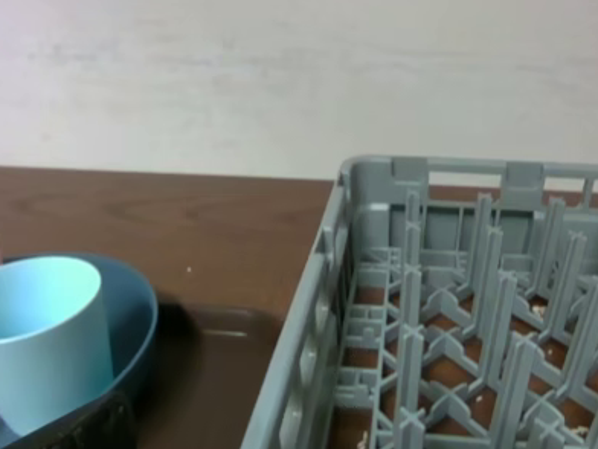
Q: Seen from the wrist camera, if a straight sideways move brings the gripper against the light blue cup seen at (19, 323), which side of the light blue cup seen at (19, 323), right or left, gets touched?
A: Right
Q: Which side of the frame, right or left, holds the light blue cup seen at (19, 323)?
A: Left
